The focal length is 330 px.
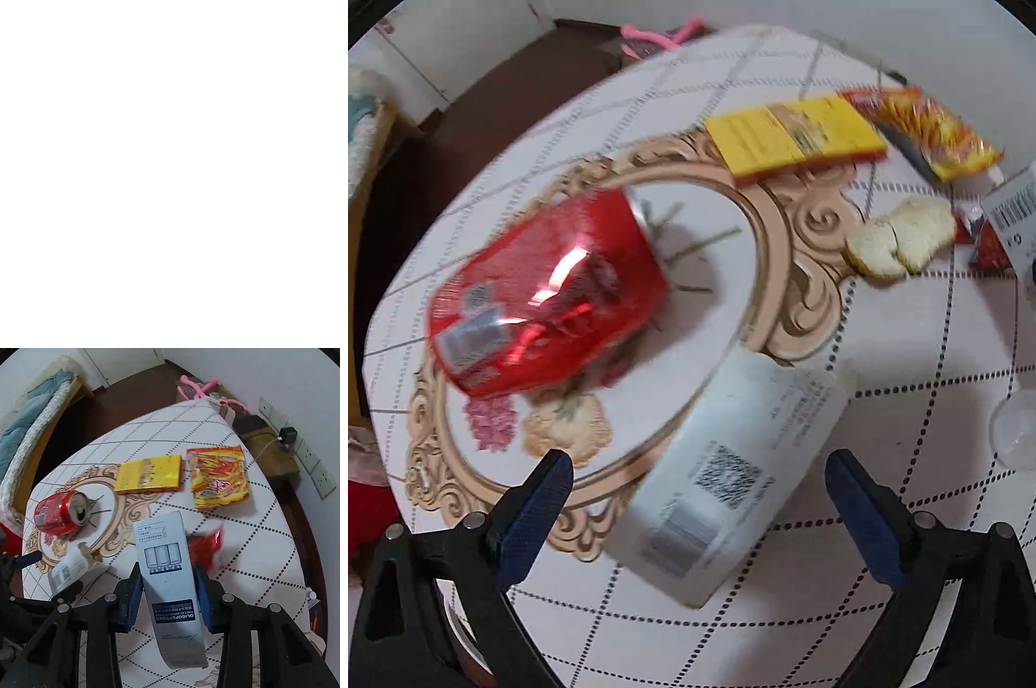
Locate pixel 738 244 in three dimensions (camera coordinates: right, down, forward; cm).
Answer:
(2.2, -4.8, 14.9)

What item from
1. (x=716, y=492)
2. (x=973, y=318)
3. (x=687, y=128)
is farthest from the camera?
(x=687, y=128)

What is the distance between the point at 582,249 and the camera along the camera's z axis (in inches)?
3.92

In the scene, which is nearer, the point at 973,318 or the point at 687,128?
the point at 973,318

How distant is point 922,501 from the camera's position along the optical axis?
0.108m

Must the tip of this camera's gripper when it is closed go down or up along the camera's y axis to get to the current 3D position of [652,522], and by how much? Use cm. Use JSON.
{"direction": "down", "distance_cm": 1.9}

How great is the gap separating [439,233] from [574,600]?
0.288 m

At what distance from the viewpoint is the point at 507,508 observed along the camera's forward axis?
6.9cm

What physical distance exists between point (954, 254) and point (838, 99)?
4.65 inches

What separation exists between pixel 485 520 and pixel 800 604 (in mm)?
135

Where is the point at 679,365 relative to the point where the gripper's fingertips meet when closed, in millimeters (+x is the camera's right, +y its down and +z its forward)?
(-8, -32, 13)

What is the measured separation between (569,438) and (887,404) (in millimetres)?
148

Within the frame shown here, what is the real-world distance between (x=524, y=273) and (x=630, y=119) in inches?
6.06

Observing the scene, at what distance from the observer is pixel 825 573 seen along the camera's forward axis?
0.109 m

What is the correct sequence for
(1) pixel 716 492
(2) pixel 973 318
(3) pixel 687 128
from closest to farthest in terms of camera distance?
(1) pixel 716 492
(2) pixel 973 318
(3) pixel 687 128

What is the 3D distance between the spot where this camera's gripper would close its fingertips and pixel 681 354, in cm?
3.9

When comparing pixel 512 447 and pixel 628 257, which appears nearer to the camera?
pixel 628 257

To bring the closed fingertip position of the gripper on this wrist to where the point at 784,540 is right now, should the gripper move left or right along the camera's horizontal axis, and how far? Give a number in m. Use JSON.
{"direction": "right", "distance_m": 0.037}

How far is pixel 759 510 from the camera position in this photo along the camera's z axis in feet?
0.303

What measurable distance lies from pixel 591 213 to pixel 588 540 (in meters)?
0.144

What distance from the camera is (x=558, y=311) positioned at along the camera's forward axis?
0.100m

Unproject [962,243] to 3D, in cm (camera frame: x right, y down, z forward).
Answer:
(14.9, -5.8, 12.7)

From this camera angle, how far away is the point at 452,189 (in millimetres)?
875

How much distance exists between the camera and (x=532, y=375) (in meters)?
0.110

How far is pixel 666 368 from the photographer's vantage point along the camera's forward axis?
14.3cm

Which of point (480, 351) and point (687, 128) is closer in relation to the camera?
point (480, 351)

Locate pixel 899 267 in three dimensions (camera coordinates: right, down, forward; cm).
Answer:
(9.8, -3.7, 12.9)
